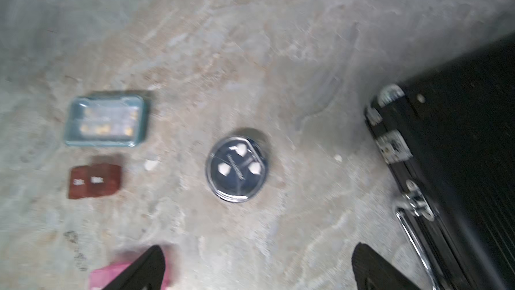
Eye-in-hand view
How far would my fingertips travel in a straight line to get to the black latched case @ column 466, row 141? The distance separating the black latched case @ column 466, row 141 from the fingertips is 20.8 cm.
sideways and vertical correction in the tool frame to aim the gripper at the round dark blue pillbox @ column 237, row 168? To center the round dark blue pillbox @ column 237, row 168 on the tool axis, the gripper moves 2.0 cm to the left and 4.8 cm down.
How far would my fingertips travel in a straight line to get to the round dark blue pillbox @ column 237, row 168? The distance separating the round dark blue pillbox @ column 237, row 168 from the fingertips is 15.6 cm.
